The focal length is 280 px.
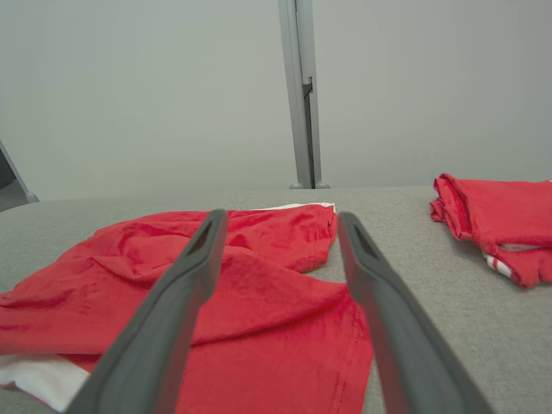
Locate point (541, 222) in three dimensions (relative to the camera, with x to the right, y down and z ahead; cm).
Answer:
(24.6, 1.5, 24.3)

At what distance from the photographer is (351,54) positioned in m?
0.59

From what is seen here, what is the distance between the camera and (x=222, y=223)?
0.10m

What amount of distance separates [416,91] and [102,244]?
643mm

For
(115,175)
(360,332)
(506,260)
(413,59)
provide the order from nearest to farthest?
(360,332) → (506,260) → (413,59) → (115,175)

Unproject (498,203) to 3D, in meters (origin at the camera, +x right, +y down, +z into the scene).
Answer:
(0.236, -0.003, 0.283)

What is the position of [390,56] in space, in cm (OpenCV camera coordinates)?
(24.2, -31.9, 57.4)

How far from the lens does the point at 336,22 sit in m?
0.56

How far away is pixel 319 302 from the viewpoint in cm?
20.8

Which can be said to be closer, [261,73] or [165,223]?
[165,223]

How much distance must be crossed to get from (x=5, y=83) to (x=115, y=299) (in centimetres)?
98.8

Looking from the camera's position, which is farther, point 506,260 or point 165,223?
point 165,223

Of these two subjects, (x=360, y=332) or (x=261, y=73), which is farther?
(x=261, y=73)

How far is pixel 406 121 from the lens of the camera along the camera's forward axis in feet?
2.07

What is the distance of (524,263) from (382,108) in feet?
1.62

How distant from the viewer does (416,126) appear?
2.072ft

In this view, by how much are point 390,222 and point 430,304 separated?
0.12m

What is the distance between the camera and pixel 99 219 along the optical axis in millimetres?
439

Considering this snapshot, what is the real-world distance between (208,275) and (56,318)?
0.21 metres

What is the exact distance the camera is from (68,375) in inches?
8.06

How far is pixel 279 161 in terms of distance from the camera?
74.8 cm

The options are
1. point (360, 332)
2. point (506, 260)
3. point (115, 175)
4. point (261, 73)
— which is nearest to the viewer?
point (360, 332)

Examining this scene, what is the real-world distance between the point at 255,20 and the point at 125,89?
392 millimetres
